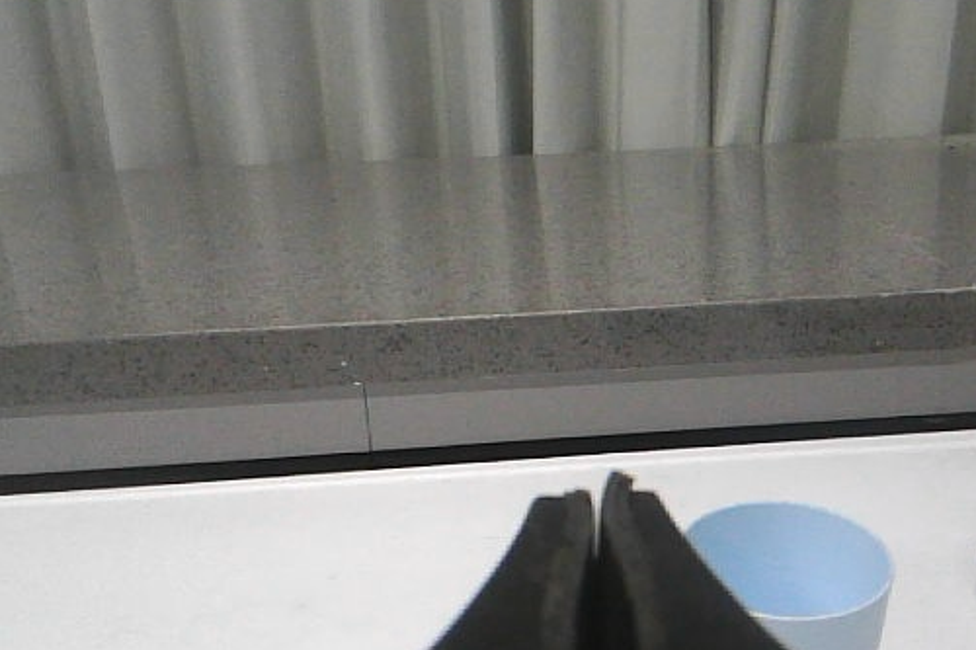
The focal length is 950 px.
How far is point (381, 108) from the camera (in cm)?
110.2
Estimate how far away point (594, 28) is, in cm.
115.2
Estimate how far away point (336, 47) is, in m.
1.093
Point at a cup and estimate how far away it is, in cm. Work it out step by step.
Position in the image: (811, 572)
Opposite edges: (737, 505), (879, 637)
Apparent size = √((879 - 737)² + (637 - 505)²) = 194 px
Actual size ≈ 7.2 cm
Depth = focal length · actual size / apparent size = 950 · 7.2 / 194 = 35.3 cm
